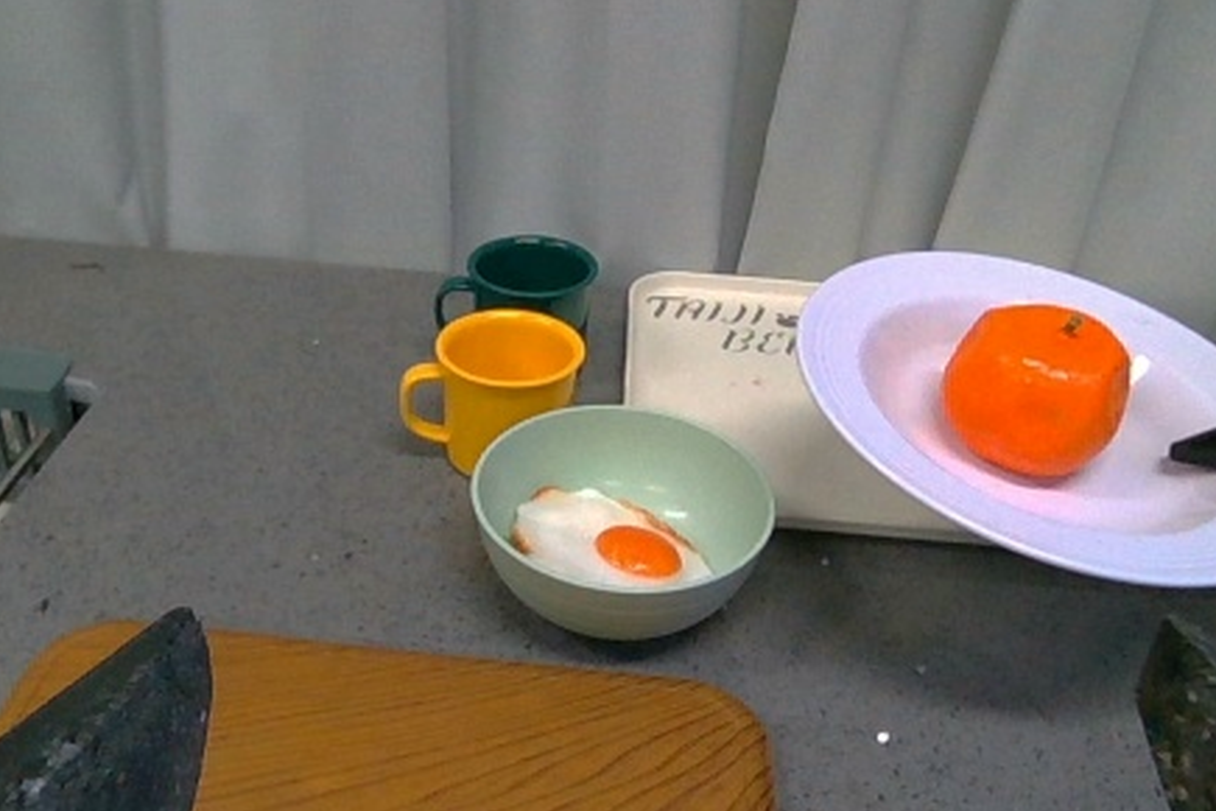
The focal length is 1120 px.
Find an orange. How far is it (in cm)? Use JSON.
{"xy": [1041, 373], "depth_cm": 44.8}
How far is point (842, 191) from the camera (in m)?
0.73
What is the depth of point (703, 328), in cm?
74.2
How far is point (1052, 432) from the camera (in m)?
0.45
